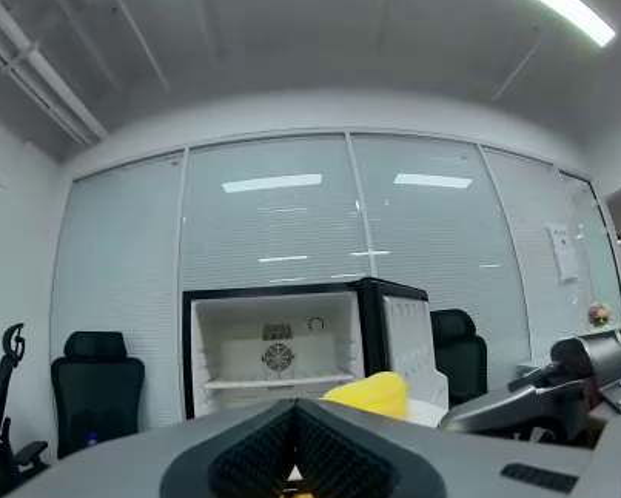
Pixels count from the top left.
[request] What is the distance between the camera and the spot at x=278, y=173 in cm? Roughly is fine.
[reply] 141 centimeters
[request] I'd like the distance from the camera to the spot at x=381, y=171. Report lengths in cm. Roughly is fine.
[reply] 147 centimeters
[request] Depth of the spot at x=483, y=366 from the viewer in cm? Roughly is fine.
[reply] 93 centimeters
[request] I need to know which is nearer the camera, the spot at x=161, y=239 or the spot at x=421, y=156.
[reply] The spot at x=161, y=239
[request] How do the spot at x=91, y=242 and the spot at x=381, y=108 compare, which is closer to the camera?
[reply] The spot at x=91, y=242
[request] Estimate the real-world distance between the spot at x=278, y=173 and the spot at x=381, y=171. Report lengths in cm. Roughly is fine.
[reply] 65 centimeters
